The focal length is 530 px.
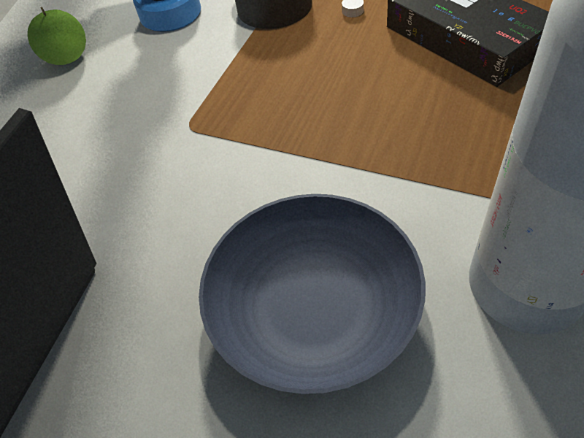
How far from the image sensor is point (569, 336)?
1.273 ft

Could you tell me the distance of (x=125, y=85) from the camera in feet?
2.047

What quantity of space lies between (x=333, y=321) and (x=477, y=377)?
0.363 feet

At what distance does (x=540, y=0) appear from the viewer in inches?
25.02

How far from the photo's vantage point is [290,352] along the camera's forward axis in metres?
0.399

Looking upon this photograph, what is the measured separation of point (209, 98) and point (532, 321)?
0.398 meters

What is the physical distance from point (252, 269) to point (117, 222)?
15.0 cm

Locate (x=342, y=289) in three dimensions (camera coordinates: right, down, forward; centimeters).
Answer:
(4.1, 5.7, 42.7)

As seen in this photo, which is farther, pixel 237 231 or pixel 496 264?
pixel 237 231

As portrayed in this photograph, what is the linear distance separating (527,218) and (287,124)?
30.0 cm

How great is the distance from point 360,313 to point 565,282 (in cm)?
14.7

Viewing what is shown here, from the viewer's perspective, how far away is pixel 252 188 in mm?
506

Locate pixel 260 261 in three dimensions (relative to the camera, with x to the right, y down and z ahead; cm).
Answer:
(-2.7, 3.6, 44.3)

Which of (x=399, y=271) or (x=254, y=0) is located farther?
(x=254, y=0)

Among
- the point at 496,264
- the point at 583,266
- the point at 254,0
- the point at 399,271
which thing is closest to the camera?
the point at 583,266

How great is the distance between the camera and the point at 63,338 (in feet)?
1.415

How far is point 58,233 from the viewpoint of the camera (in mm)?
381

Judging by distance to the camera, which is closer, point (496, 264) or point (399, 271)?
point (496, 264)

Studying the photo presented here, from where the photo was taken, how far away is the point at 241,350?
38.7 cm

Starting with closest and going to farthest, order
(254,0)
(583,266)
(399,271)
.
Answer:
(583,266) → (399,271) → (254,0)

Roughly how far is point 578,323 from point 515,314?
55mm

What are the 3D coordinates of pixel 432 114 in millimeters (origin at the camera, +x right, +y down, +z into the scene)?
(143, -106, 539)

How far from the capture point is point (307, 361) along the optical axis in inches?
15.39
